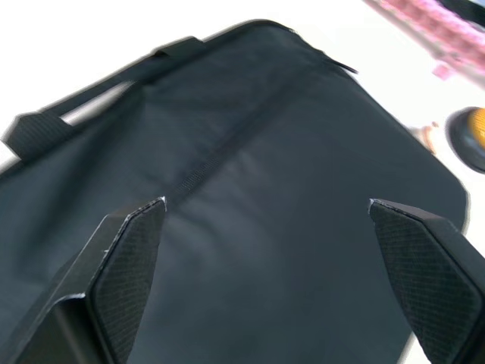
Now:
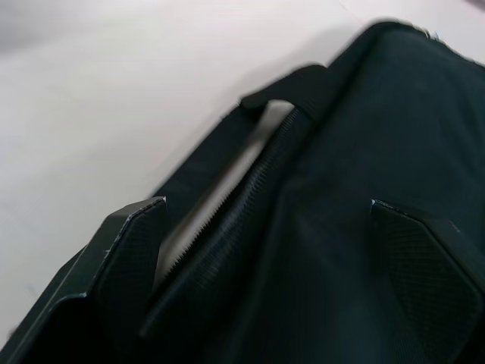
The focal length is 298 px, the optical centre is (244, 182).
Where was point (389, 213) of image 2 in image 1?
on the gripper
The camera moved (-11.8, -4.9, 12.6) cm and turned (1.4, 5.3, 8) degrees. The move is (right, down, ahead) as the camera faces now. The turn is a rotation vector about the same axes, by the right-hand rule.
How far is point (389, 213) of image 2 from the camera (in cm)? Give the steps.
Match in image 1: it moves with the camera, so can't triangulate
Estimated depth ≈ 8.9 cm
